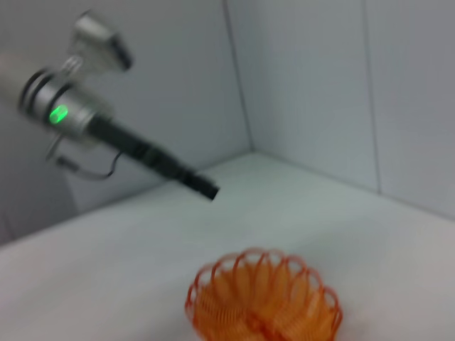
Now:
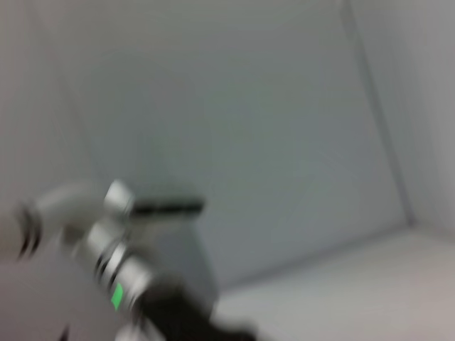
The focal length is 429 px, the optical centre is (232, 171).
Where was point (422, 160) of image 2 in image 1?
[261, 95]
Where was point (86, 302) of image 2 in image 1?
out of view
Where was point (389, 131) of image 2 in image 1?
[238, 68]
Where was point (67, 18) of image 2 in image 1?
out of view
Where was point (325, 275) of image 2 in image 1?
[178, 191]
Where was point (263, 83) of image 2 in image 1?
[125, 11]
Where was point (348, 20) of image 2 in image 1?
out of view
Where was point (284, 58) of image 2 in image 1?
out of view
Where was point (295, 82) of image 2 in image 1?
[156, 15]
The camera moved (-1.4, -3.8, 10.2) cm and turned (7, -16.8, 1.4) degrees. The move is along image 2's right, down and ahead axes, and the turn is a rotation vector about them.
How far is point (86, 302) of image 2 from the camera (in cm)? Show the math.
Match in image 1: out of view, so can't triangulate
Depth ≈ 99.9 cm
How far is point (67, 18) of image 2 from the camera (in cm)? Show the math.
Match in image 1: out of view, so can't triangulate
Depth ≈ 79.2 cm
